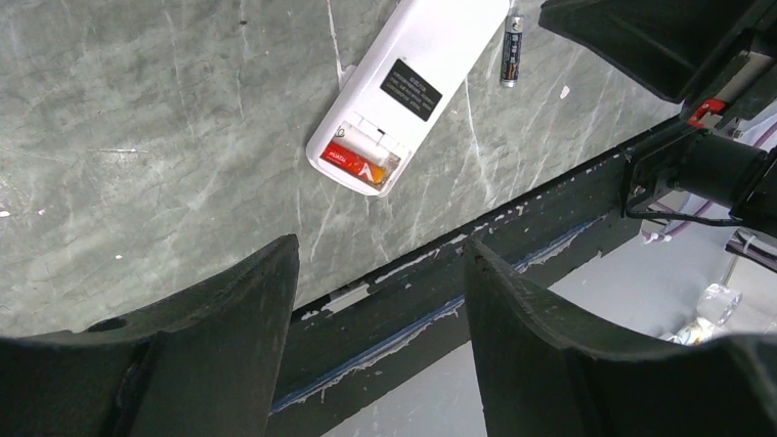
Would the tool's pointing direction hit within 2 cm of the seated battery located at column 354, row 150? no
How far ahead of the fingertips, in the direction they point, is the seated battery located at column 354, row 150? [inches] 3.2 in in the pointing direction.
